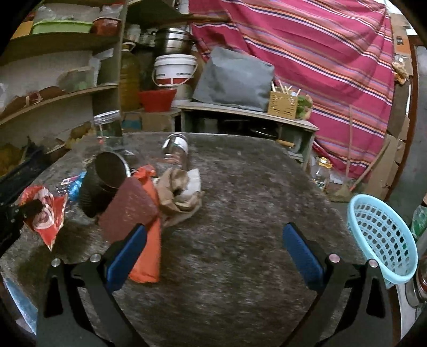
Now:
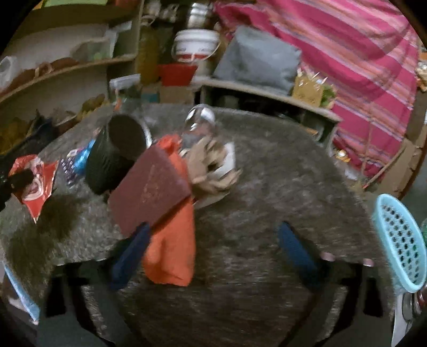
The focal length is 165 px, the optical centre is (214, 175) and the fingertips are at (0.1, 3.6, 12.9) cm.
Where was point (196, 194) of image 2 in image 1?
[168, 214]
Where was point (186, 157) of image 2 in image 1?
[157, 184]
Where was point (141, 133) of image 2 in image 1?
[122, 165]
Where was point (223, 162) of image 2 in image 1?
[187, 186]
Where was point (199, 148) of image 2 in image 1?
[165, 177]
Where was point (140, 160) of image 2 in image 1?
[121, 189]
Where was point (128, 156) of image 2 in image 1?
[112, 185]
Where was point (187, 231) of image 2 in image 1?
[155, 240]
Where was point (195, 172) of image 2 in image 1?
[163, 196]
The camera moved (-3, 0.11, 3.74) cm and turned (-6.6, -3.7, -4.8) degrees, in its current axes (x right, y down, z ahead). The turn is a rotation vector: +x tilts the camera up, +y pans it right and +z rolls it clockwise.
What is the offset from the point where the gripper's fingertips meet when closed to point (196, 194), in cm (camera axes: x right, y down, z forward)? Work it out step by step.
Same point in image 1: (168, 214)
Lens distortion: too large to triangulate
Depth by eye ≈ 16.6 cm
Right of the camera = (x − centre x) × depth / focal length = (196 − 214) × 16.6 / 165 = -1.8 cm
Down from the camera = (y − centre y) × depth / focal length = (194 − 175) × 16.6 / 165 = 1.9 cm
From the fingertips = (right, down, depth) − fingertips = (-1.8, 1.9, 16.6) − (0.1, 3.6, 12.9) = (-1.9, -1.7, 3.7) cm
Between the fingers? no
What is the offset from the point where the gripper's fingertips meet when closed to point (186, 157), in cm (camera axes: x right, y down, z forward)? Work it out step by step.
Same point in image 1: (157, 184)
Lens distortion: too large to triangulate
Depth by eye ≈ 15.5 cm
Right of the camera = (x − centre x) × depth / focal length = (186 − 214) × 15.5 / 165 = -2.6 cm
Down from the camera = (y − centre y) × depth / focal length = (157 − 175) × 15.5 / 165 = -1.7 cm
From the fingertips = (right, down, depth) − fingertips = (-2.6, -1.7, 15.5) − (0.1, 3.6, 12.9) = (-2.7, -5.3, 2.6) cm
Between the fingers? no
